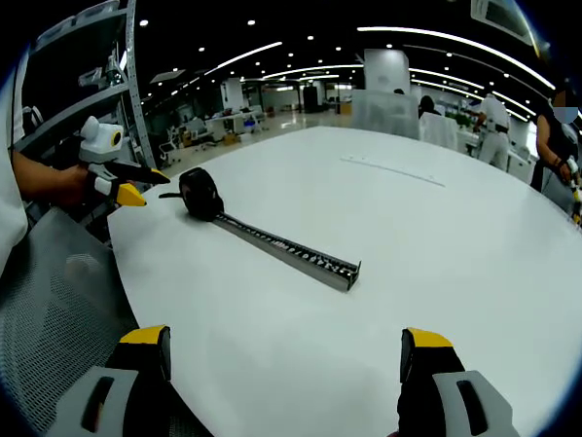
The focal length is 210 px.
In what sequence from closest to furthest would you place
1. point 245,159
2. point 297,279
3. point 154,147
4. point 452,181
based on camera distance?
point 297,279 → point 452,181 → point 245,159 → point 154,147

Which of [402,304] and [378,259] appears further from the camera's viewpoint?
[378,259]

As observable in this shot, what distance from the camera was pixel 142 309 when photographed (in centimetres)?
18.0

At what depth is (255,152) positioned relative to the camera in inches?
25.67

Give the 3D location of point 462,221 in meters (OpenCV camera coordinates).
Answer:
(0.297, 0.001, 0.265)

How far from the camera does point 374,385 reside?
0.366ft

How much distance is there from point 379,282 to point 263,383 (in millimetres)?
150

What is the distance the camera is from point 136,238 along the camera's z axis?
1.008 feet

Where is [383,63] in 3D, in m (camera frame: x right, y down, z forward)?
(1.875, -3.134, 2.970)

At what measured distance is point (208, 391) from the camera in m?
0.113

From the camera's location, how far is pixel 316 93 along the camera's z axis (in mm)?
5054

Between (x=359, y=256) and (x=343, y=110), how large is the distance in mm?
5895

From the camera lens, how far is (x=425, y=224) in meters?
0.269

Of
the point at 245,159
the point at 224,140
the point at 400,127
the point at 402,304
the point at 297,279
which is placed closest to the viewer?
the point at 402,304

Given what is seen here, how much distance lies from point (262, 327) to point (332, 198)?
0.809 ft

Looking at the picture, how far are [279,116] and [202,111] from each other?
2.252 metres

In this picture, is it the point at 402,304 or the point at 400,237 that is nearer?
the point at 402,304

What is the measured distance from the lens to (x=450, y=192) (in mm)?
347

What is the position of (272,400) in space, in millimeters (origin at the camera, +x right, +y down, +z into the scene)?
(-13, 137, 110)

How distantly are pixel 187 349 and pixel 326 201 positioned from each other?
0.952ft

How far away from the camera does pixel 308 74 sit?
4.967 m

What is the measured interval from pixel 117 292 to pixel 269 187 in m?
0.337

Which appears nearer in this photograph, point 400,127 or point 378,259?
point 378,259
